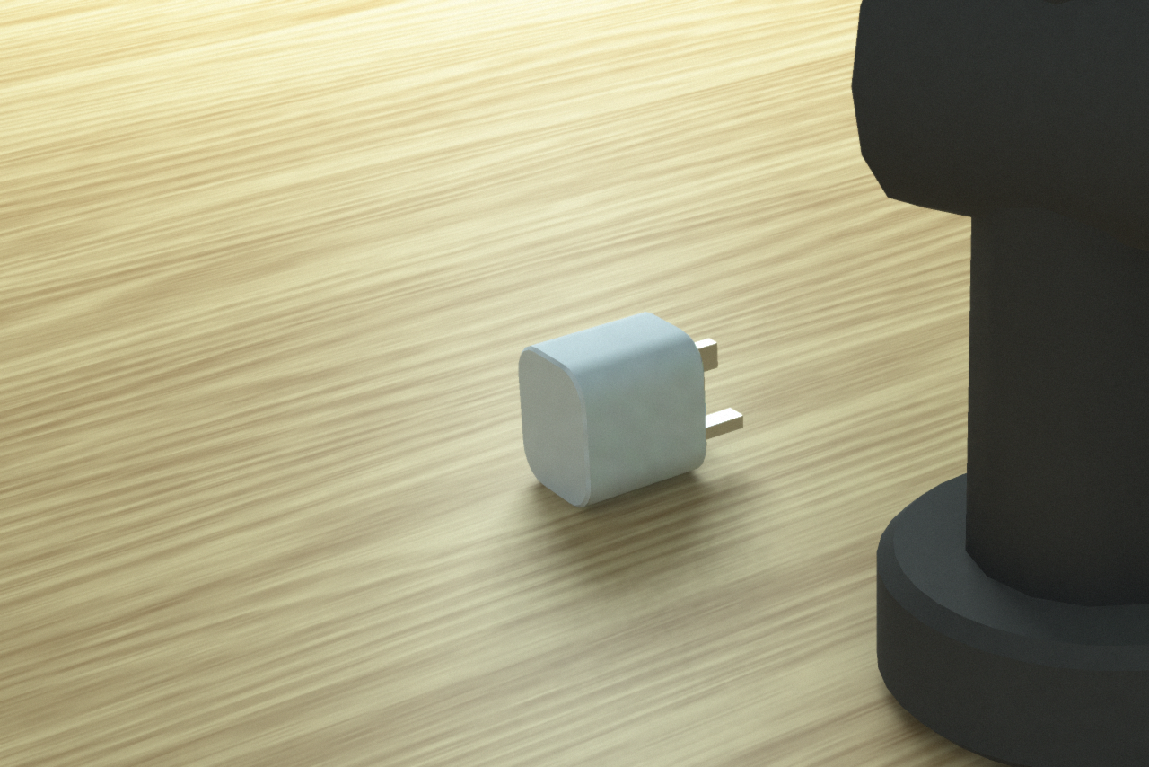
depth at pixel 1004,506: 52 cm.
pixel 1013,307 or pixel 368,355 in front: Pixel 1013,307.
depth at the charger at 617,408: 63 cm.
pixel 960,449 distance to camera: 67 cm.
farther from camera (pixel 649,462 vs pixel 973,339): Pixel 649,462.
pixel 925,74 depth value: 48 cm.
